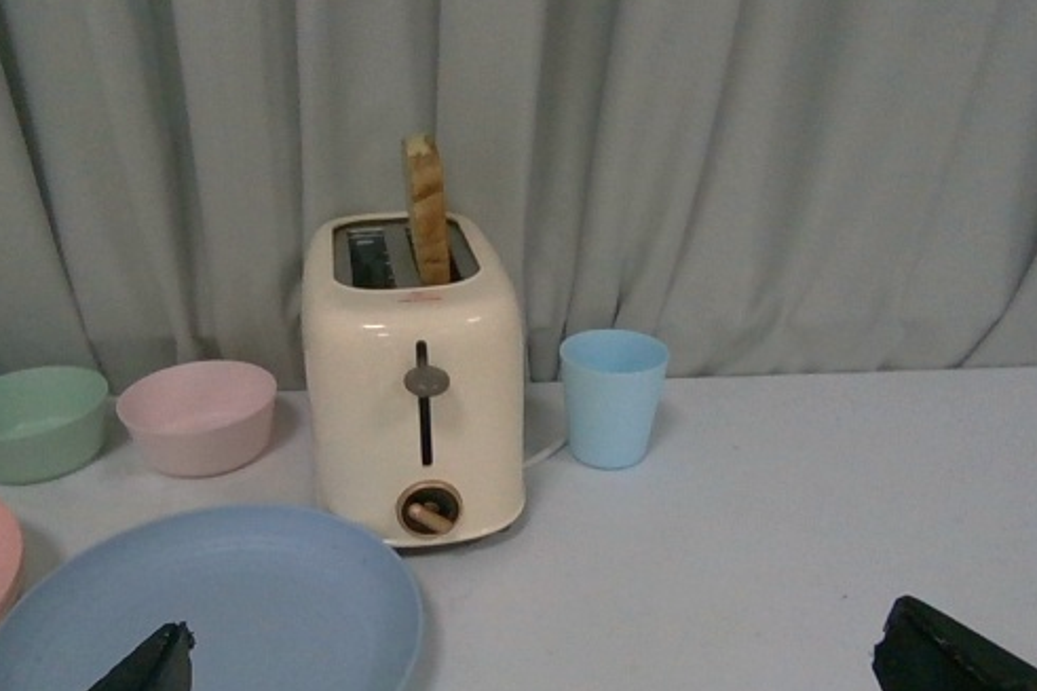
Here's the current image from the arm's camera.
In the sentence 'the cream toaster is ___ than the blue cup', which word makes the sentence true, bigger or smaller?
bigger
Suppose a robot labels objects in order along a horizontal pass, and the blue cup gets an earlier label than the cream toaster. Did it start at the left or right?
right
The blue cup is bigger than the cream toaster in real life: true or false?
false
